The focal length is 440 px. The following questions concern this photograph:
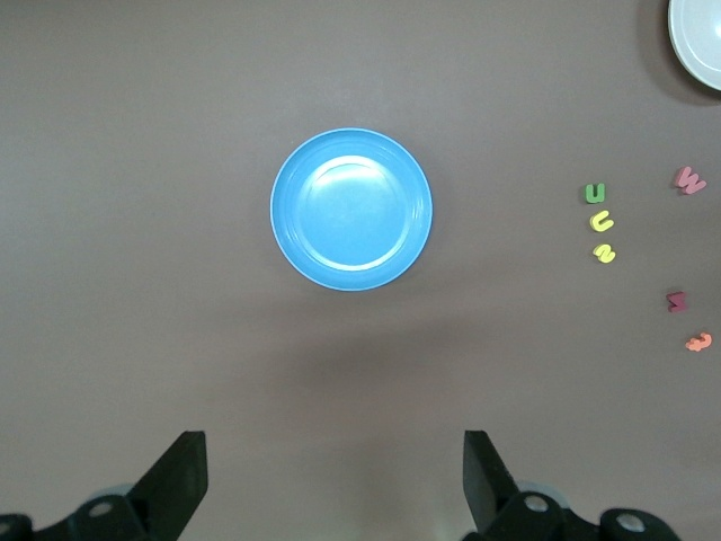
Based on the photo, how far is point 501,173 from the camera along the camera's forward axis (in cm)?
54.7

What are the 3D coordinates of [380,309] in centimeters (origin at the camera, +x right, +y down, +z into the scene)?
(2.1, 4.5, 57.8)

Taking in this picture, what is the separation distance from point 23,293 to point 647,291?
2.716ft

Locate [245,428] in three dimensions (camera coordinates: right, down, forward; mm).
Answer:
(-167, 215, 609)

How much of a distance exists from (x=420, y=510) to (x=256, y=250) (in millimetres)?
441

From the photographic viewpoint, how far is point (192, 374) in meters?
0.594

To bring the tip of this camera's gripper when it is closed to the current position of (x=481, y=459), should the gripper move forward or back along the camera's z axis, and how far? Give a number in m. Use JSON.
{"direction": "back", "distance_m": 0.037}

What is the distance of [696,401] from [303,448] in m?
0.555

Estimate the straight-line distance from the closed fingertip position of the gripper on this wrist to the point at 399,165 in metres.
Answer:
0.421

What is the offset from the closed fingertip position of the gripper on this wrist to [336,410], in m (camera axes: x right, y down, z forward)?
(-0.028, 0.125, 0.440)

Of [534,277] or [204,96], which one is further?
[534,277]

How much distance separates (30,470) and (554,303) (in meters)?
0.770

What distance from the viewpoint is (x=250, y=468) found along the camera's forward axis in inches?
24.44

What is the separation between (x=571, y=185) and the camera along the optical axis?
55.1 cm

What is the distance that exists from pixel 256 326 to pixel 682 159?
587 mm

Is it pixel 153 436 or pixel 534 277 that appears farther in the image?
pixel 153 436

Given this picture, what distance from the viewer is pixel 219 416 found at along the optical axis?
60.6 cm

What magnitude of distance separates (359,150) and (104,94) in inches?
12.57

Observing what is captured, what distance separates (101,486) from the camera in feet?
2.050

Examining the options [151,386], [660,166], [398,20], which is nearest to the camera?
[398,20]

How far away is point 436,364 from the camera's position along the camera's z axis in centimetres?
59.3

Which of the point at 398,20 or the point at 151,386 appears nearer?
the point at 398,20

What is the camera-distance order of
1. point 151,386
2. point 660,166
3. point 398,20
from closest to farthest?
point 398,20 < point 660,166 < point 151,386

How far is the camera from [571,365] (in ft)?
1.950

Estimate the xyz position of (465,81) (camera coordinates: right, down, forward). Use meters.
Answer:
(0.124, -0.235, 0.527)

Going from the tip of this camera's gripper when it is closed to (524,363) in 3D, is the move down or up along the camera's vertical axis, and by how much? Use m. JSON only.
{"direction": "down", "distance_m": 0.058}

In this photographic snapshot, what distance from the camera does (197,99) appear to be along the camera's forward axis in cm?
52.9
